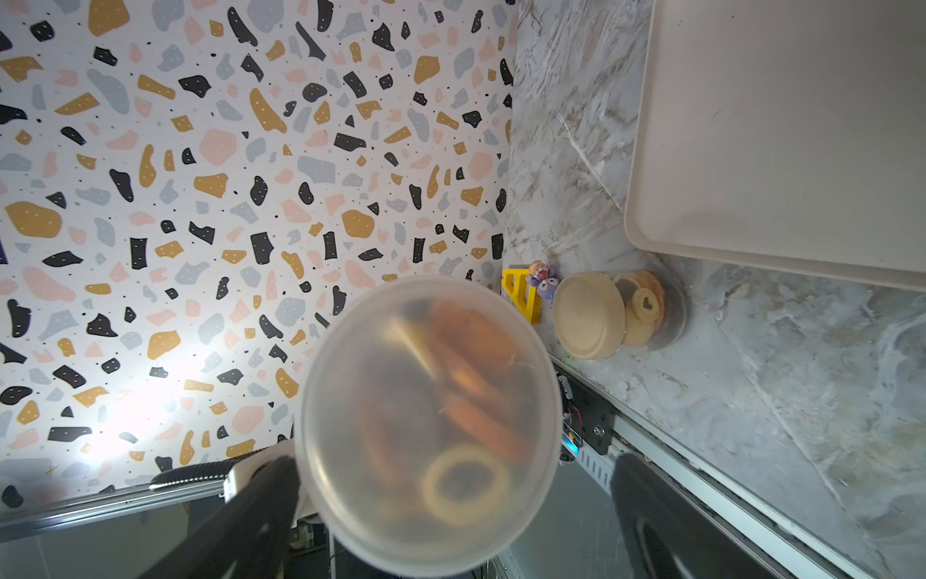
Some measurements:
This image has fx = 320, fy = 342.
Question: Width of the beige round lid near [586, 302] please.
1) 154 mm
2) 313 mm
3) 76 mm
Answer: 3

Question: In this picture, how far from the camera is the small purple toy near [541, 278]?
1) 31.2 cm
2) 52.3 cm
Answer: 2

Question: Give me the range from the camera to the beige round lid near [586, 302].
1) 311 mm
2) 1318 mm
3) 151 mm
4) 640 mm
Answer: 1

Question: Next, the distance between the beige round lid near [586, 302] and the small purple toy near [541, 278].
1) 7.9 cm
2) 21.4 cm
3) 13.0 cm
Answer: 2

